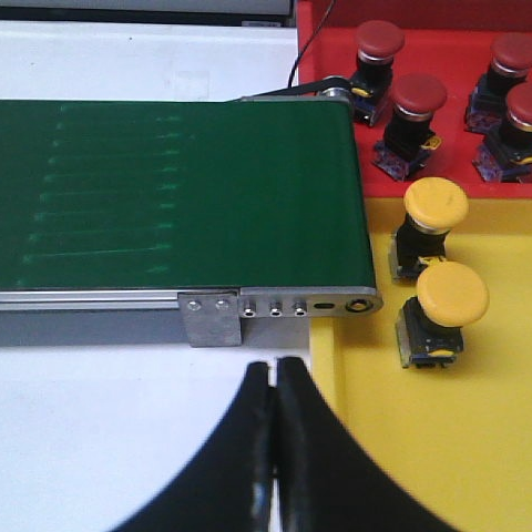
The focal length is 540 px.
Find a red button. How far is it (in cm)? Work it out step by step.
Location: (379, 38)
Edge pixels: (356, 39), (403, 39)
Size in the image = 403 − 356 = 47 px
Actual size ≈ 3.5 cm
Depth = focal length × actual size ÷ size in the image = 540 × 3.5 ÷ 47 = 40.2 cm
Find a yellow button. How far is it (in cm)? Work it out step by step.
Location: (452, 294)
Edge pixels: (437, 262), (467, 323)
Size in the image = √((467 − 437)² + (323 − 262)²) = 68 px
Actual size ≈ 3.6 cm
Depth = focal length × actual size ÷ size in the image = 540 × 3.6 ÷ 68 = 28.6 cm
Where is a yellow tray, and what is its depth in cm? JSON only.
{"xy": [510, 438], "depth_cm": 32.4}
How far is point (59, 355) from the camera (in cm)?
35.0
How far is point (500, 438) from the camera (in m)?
0.323
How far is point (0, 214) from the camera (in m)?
0.320
